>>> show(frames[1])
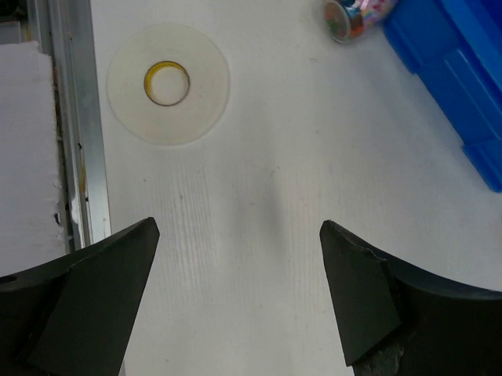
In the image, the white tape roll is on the left.
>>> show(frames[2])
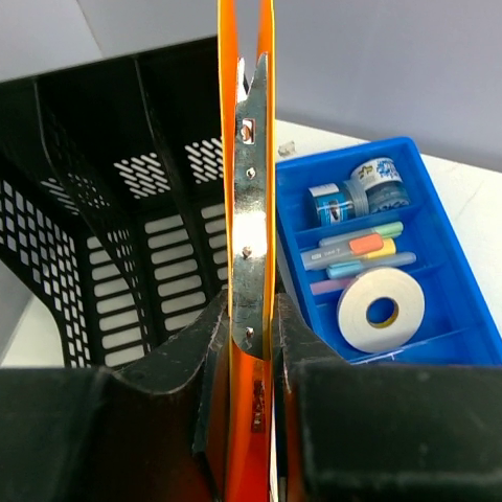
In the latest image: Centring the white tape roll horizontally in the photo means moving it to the left.
